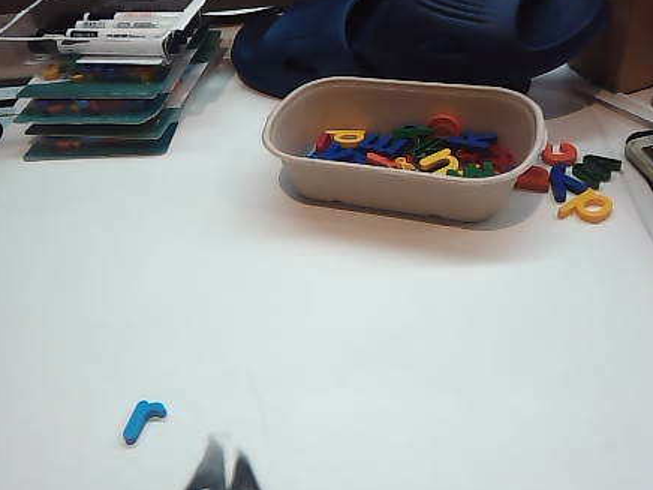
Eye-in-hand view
Question: how far the spot at <442, 227> from the spot at <175, 101>
Answer in meters. Reply in plain English.
Answer: Roughly 0.277m in a straight line.

Question: What's the depth of the spot at <175, 101> in this frame (meters)? Reply in plain English.
Answer: 0.598m, roughly.

Question: Given the spot at <568, 38> and the spot at <506, 358>, return the one closer to the camera. Reply in plain English.
Answer: The spot at <506, 358> sits closer.

Question: what is distance of the spot at <459, 280> to the camera
Answer in meters. Reply in plain English.
Answer: 0.428m.

Question: The spot at <442, 227>: less than 1m from camera? (yes/no)
Answer: Yes.

Question: Please report the distance between the lens and the spot at <590, 255>. Answer in meters. Reply in plain English.
Answer: 0.434m, roughly.

Question: Depth to the spot at <5, 267>, please. Answer in meters. Reply in plain English.
Answer: Roughly 0.478m.

